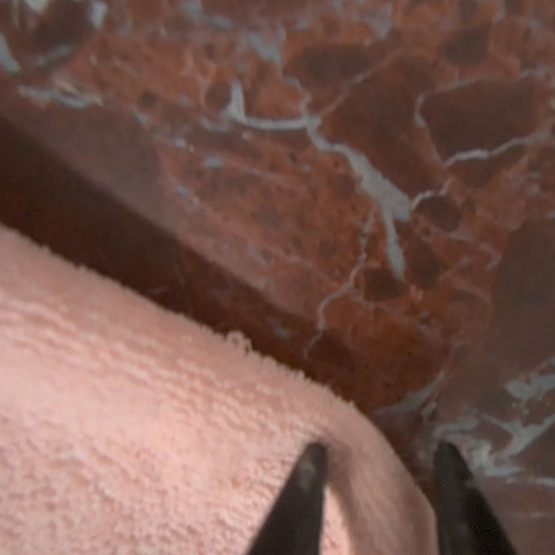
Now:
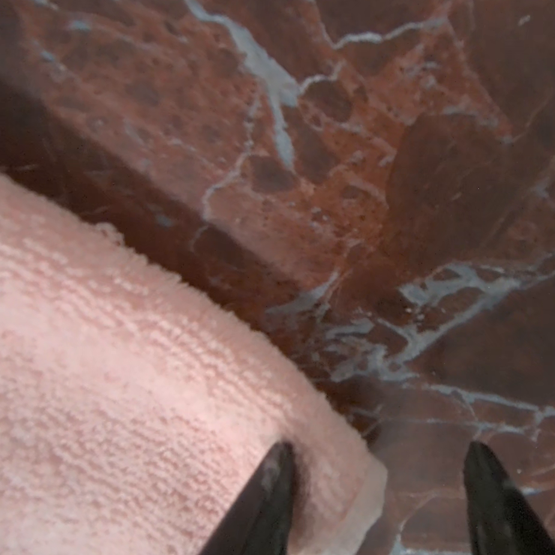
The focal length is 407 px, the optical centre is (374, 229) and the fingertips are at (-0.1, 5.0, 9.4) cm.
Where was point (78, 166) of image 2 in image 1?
[204, 286]
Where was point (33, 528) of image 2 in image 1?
out of view
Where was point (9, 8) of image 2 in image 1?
[151, 152]
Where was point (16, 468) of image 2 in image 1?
out of view
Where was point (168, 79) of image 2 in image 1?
[290, 204]
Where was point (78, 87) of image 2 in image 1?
[208, 217]
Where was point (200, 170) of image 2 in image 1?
[316, 283]
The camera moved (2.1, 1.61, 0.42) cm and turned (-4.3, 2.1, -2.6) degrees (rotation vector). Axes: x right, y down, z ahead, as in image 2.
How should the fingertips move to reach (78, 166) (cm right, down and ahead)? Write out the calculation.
In image 1: (204, 286)
Lens distortion: small
Without the rotation = (204, 286) rotated by (4.3, -2.1, 2.6) degrees = (186, 248)
Shift in x = 186 - 78 = 108 px
Pixels from centre = 186 - 374 = -188 px
Depth = (focal length * move right - pixels from centre * move ahead) / shift = (407 * 2.1 - (-188) * 0.42) / 108 = (854.7 - (-78.96)) / 108 = 933.66 / 108 = 8.6 cm
Right of the camera = (x - centre x) * depth / focal length = (78 - 374) * 8.6 / 407 = -6.3 cm
Down from the camera = (y - centre y) * depth / focal length = (166 - 229) * 8.6 / 407 = -1.3 cm
From the fingertips = (right, down, depth) - fingertips = (-6.3, -1.3, 8.6) - (-0.1, 5.0, 9.4) = (-6.2, -6.3, -0.8) cm
Is that point where the fingertips would close? no
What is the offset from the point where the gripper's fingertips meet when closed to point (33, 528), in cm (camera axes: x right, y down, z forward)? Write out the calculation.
In image 1: out of view, so can't triangulate
Estimated depth: about 10.4 cm
Right of the camera: about -8.7 cm
Down from the camera: about 7.2 cm
From the fingertips = (right, down, depth) - fingertips = (-8.7, 7.2, 10.4) - (-0.1, 5.0, 9.4) = (-8.6, 2.2, 1.0) cm
Is that point where the fingertips would close? no
